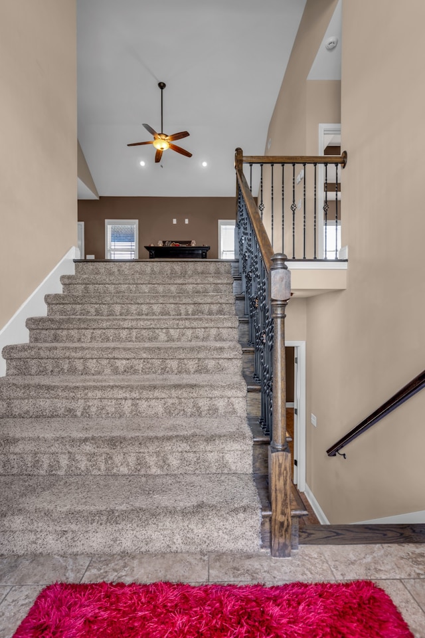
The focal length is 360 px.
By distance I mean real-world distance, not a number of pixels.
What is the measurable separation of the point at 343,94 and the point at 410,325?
253 centimetres

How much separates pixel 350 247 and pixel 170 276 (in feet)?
5.85

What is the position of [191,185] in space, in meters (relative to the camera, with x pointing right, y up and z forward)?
(-0.54, 3.48, 9.23)

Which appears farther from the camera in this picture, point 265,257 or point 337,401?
point 337,401

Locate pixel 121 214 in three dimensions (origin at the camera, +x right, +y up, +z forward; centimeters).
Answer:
(-243, 278, 951)

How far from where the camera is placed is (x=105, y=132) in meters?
8.00

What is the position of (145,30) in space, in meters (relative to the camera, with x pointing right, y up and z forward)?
(-1.07, 4.55, 5.61)

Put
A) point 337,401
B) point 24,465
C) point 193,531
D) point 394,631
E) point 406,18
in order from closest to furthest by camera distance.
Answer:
point 394,631
point 193,531
point 24,465
point 406,18
point 337,401

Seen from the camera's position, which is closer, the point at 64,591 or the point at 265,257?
the point at 64,591

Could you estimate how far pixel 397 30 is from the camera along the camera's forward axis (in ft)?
7.99

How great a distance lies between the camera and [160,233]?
955cm

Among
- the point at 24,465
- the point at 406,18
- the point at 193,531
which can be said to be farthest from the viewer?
the point at 406,18

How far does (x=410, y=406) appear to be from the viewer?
224 centimetres

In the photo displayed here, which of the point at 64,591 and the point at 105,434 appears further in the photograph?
the point at 105,434

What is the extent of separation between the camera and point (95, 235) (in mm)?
9516

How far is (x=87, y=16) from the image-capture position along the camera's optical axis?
540 cm

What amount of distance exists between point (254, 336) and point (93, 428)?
3.90 feet

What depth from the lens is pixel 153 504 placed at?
1.56 metres

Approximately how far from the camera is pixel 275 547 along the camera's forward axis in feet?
4.77

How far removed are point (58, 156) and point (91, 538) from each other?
11.2ft

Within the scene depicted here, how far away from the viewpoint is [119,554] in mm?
1467

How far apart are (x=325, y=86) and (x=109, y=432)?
16.4ft

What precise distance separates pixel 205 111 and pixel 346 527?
26.1 feet
